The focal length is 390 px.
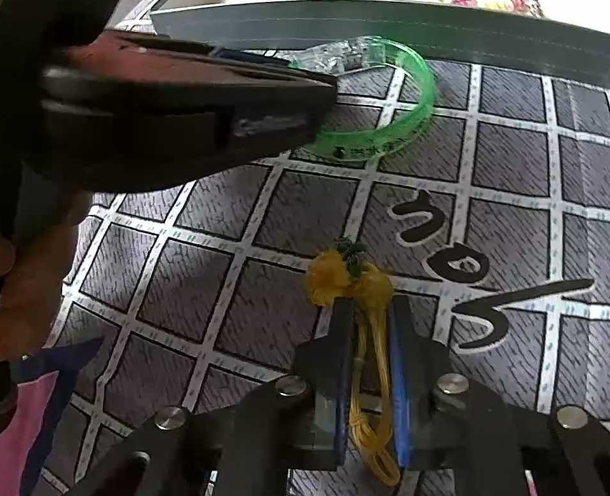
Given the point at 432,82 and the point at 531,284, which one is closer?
the point at 531,284

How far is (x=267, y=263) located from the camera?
0.150m

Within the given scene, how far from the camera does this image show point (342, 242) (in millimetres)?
146

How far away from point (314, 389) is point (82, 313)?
127mm

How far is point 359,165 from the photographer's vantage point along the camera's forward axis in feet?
0.528

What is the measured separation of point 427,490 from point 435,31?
0.199 m

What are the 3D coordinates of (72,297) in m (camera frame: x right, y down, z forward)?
(-0.111, 0.026, 0.162)

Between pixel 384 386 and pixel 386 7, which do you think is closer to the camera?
pixel 384 386

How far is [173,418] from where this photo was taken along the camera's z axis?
0.244 feet

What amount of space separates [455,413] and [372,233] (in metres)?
0.085

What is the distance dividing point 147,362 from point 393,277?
0.100 m

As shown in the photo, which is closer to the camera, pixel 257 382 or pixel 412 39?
pixel 257 382

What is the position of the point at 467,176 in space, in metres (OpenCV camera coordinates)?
(0.066, -0.029, 0.148)

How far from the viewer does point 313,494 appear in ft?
0.359

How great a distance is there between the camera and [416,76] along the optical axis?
0.173 metres

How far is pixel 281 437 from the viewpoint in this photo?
72 millimetres

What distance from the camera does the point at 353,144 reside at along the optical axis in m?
0.155
